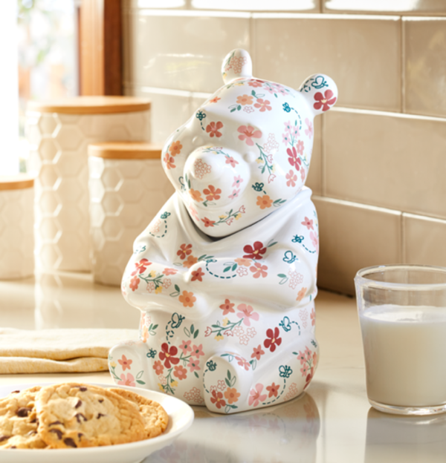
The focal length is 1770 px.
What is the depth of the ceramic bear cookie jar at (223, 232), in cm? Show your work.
Opposite edges: (249, 53), (189, 403)
True size ~ 28.3 cm
Size in the image = sqrt((249 - 189)**2 + (403 - 53)**2) = 355 px
Depth = focal length * true size / size in the image = 1770 * 28.3 / 355 = 141.1 cm
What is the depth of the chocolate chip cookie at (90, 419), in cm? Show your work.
Opposite edges: (38, 427), (142, 419)
True size ~ 7.6 cm
Size in the image = sqrt((142 - 38)**2 + (427 - 419)**2) = 104 px
Depth = focal length * true size / size in the image = 1770 * 7.6 / 104 = 129.3 cm
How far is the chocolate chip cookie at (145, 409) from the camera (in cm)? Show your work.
Opposite edges: (119, 388), (155, 436)
True size ~ 4.6 cm
Size in the image = sqrt((155 - 119)**2 + (436 - 388)**2) = 60 px
Depth = focal length * true size / size in the image = 1770 * 4.6 / 60 = 135.7 cm
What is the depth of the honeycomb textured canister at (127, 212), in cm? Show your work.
Opposite edges: (113, 141), (119, 284)
True size ~ 15.4 cm
Size in the image = sqrt((119 - 113)**2 + (284 - 141)**2) = 143 px
Depth = focal length * true size / size in the image = 1770 * 15.4 / 143 = 190.6 cm
